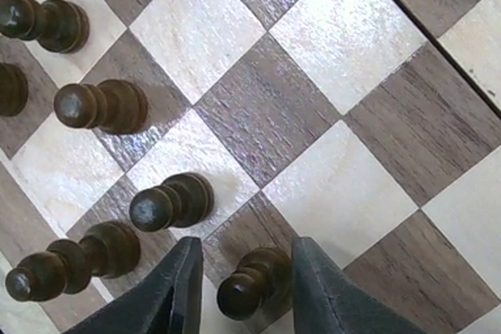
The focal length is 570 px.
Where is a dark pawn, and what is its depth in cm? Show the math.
Position in the image: (54, 273)
Endpoints: (62, 239), (82, 289)
Span in the image = sqrt((82 - 62)**2 + (289 - 239)**2) = 54 px
Actual span ~ 1.4 cm
Distance from the camera = focal length * actual span / span in the image = 570 * 1.4 / 54 = 14.8 cm
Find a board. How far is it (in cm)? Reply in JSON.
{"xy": [459, 56], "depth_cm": 13.8}
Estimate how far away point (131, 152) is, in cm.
16.9
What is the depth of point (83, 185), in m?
0.176
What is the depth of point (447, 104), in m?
0.140
